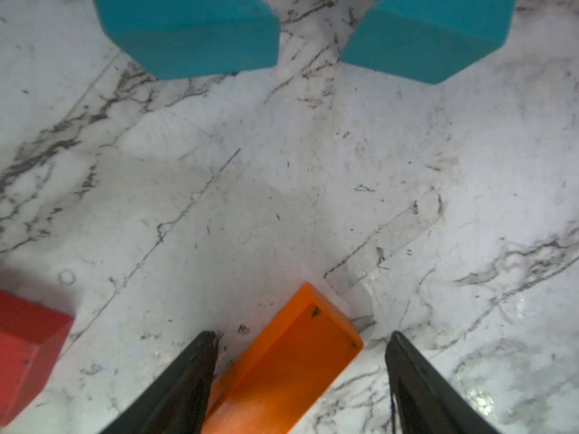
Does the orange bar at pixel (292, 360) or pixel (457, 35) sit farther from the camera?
The orange bar at pixel (292, 360) sits farther back.
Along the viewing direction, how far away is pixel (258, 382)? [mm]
I'd say 87 mm.
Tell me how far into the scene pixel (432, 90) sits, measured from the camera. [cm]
Looks like 8.5 cm.
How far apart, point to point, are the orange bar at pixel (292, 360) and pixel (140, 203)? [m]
0.073 m or so.
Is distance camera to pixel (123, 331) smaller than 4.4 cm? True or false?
False.
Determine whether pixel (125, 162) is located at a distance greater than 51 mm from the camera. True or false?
True.
